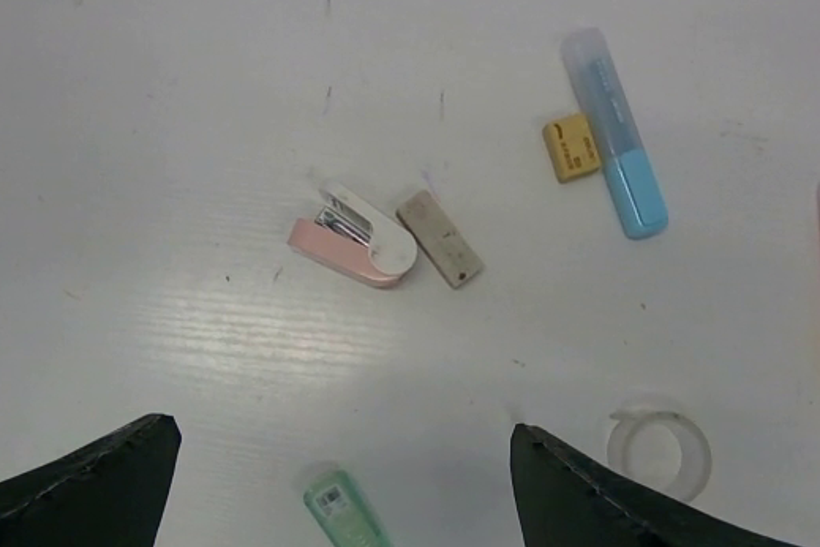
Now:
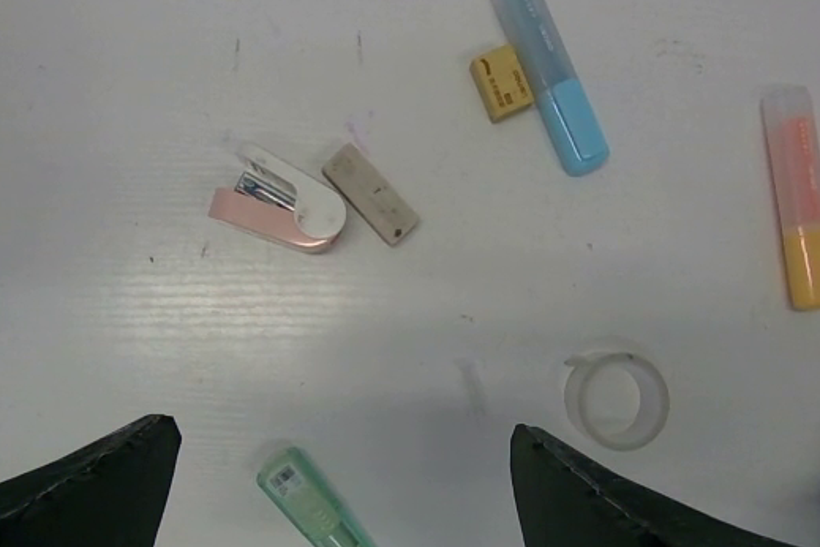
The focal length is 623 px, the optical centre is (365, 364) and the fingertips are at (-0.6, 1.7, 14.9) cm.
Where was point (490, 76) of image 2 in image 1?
[562, 140]
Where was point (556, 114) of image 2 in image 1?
[621, 181]
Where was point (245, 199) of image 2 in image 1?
[323, 232]
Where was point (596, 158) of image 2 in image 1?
[656, 225]
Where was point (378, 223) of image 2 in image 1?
[444, 266]
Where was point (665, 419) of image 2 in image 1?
[706, 482]
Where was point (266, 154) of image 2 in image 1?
[347, 191]
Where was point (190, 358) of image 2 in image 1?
[252, 374]
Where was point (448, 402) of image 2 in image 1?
[494, 442]
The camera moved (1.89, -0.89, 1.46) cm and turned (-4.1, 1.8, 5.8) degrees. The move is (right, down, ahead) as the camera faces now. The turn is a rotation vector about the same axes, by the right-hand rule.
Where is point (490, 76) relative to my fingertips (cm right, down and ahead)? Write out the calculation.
Match in image 1: (562, 140)
Lens distortion: small
Corrected for the turn = (562, 140) rotated by (4.1, -1.8, -5.8) degrees = (520, 72)
Disparity in x = 520 − 490 = 30 px
Pixels from centre = 520 − 365 = 155 px
Depth = (focal length × move right − pixels from centre × move ahead) ÷ disparity = (623 × 1.89 − 155 × 1.46) ÷ 30 = (1177.47 − 226.3) ÷ 30 = 951.17 ÷ 30 = 31.7 cm
Right of the camera ≈ 6.5 cm
Down from the camera ≈ -14.8 cm
From the fingertips = (right, down, depth) − fingertips = (6.5, -14.8, 31.7) − (-0.6, 1.7, 14.9) = (7.1, -16.5, 16.8) cm
Between the fingers? no
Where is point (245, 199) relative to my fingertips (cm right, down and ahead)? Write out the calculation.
Match in image 1: (323, 232)
Lens distortion: small
Corrected for the turn = (323, 232) rotated by (4.1, -1.8, -5.8) degrees = (287, 190)
Disparity in x = 287 − 245 = 42 px
Pixels from centre = 287 − 365 = -78 px
Depth = (focal length × move right − pixels from centre × move ahead) ÷ disparity = (623 × 1.89 − (-78) × 1.46) ÷ 42 = (1177.47 − (-113.88)) ÷ 42 = 1291.35 ÷ 42 = 30.7 cm
Right of the camera = (x − centre x) × depth ÷ focal length = (245 − 365) × 30.7 ÷ 623 = -5.9 cm
Down from the camera = (y − centre y) × depth ÷ focal length = (199 − 364) × 30.7 ÷ 623 = -8.1 cm
From the fingertips = (right, down, depth) − fingertips = (-5.9, -8.1, 30.7) − (-0.6, 1.7, 14.9) = (-5.3, -9.8, 15.8) cm
Between the fingers? no
